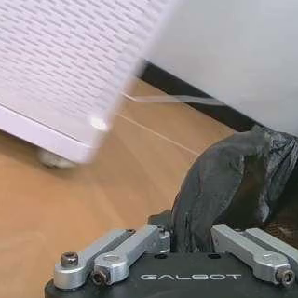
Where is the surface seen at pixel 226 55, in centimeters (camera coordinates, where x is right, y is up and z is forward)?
(22.1, 26.6, 102.8)

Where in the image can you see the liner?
(234,179)

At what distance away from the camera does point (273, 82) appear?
3.491 feet

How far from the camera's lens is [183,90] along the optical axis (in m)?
1.088

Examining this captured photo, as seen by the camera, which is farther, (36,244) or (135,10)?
(36,244)

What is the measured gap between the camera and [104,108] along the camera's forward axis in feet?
1.803

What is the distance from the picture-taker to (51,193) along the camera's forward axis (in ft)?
2.016

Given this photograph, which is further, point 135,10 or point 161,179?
point 161,179

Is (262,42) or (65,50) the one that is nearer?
(65,50)

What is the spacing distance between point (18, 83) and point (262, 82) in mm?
759

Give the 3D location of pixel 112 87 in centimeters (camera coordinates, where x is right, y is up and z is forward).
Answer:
(-5.3, 8.9, 52.6)

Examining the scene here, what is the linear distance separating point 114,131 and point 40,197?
279 millimetres

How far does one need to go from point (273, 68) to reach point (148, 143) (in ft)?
1.498

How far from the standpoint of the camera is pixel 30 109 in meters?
0.553

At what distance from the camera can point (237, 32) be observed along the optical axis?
0.988 meters

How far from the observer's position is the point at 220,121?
1142 mm

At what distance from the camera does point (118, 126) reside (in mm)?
858

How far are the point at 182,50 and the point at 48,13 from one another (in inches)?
24.32
